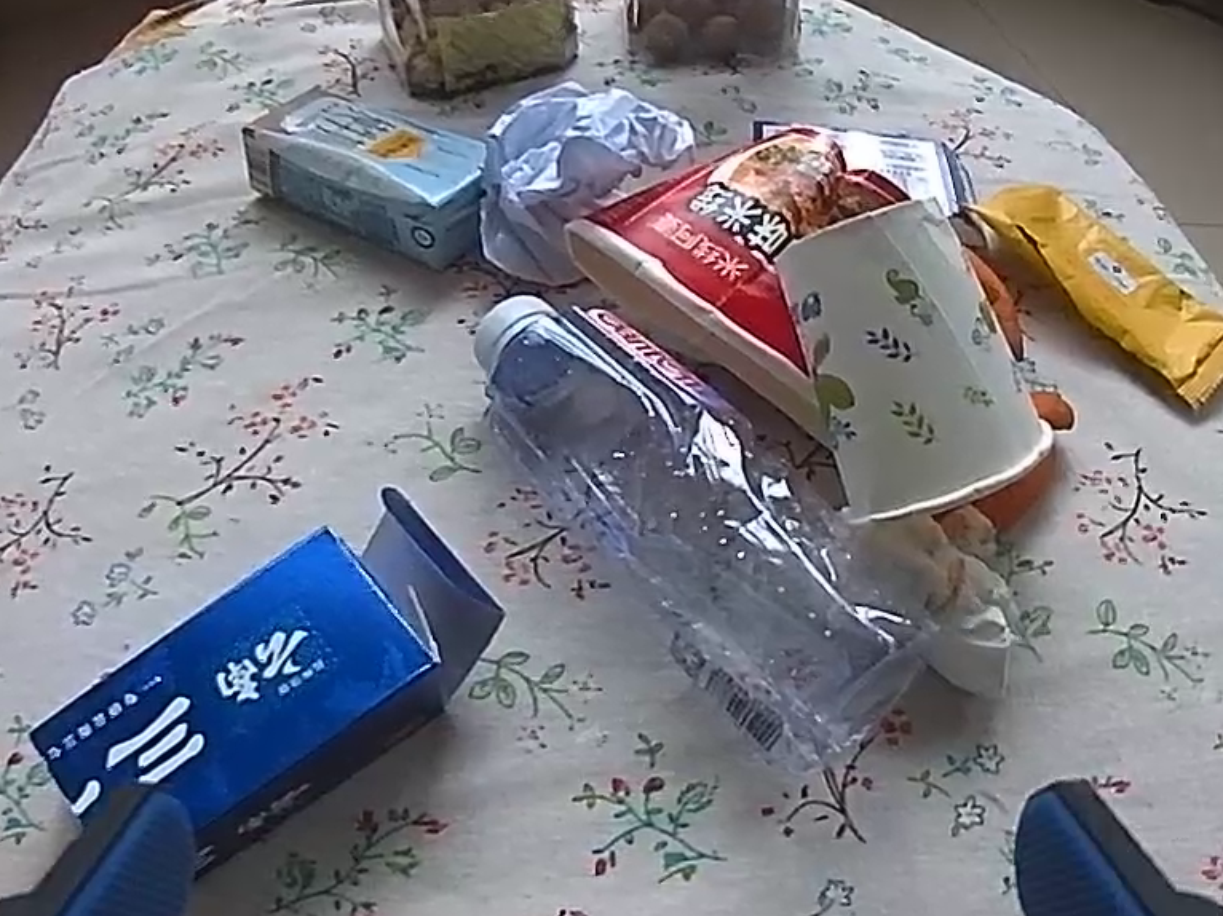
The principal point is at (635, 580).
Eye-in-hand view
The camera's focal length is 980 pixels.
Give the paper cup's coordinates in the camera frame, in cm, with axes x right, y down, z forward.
8.2, -4.0, 24.7
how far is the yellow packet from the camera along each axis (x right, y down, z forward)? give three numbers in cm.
18.8, -11.8, 37.3
